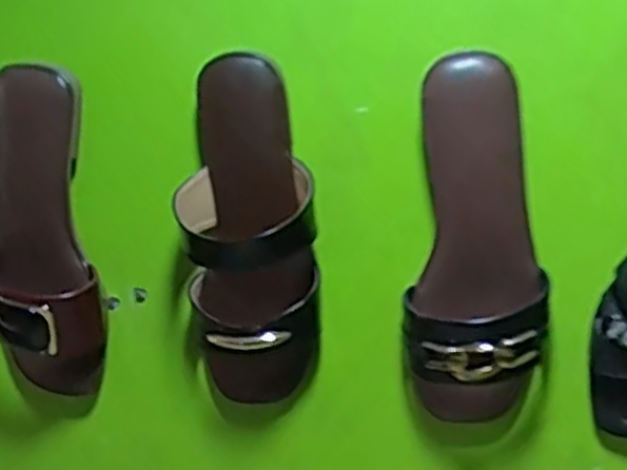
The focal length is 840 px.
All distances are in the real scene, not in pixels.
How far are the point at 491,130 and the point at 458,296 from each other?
10.9 cm

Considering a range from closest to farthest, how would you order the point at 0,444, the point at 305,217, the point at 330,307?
the point at 305,217
the point at 330,307
the point at 0,444

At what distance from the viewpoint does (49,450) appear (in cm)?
65.4

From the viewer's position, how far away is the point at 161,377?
603 mm

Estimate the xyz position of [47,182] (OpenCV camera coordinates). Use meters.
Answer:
(-0.180, -0.035, 0.566)

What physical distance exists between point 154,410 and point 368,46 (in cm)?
30.4

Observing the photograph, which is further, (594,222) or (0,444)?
(0,444)

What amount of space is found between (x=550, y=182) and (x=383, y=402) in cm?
19.5

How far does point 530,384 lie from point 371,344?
0.365 feet

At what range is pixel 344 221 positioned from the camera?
561mm

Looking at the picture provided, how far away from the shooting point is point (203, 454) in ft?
2.076

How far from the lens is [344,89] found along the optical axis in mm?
530

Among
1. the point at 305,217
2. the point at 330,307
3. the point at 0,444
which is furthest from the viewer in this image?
the point at 0,444

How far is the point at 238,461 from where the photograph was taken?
63.3 cm

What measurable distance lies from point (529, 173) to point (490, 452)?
8.10 inches

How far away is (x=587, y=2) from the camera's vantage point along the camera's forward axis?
49.9 cm

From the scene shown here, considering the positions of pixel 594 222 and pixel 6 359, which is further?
pixel 6 359

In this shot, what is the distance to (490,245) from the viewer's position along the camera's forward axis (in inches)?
21.08

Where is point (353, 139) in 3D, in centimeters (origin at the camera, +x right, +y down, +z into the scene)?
(2.6, -6.2, 54.3)

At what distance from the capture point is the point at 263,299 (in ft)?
1.754

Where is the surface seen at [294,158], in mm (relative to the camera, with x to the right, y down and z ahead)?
(-12, -48, 525)

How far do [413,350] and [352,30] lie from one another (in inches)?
8.17

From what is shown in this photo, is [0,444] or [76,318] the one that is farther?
[0,444]
